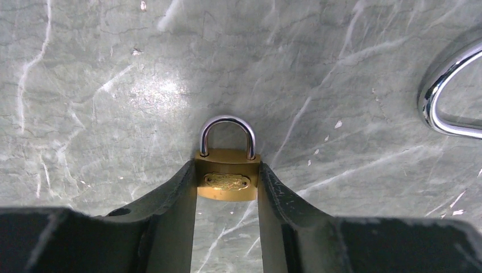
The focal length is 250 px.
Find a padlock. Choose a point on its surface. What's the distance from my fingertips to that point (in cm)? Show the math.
Where the fingertips would meet: at (230, 167), depth ≈ 14.9 cm
Padlock: at (226, 166), depth ≈ 13.6 cm
Forward = object depth − fingertip depth = 13.6 − 14.9 = -1.3 cm
Right of the fingertips ≈ -0.2 cm
Down from the fingertips ≈ -0.2 cm
Total distance = √(forward² + right² + down²) = √((-1.3)² + (-0.2)² + (-0.2)²) = 1.3 cm
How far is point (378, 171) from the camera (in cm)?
15.4
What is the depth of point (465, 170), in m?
0.153
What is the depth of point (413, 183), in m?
0.160
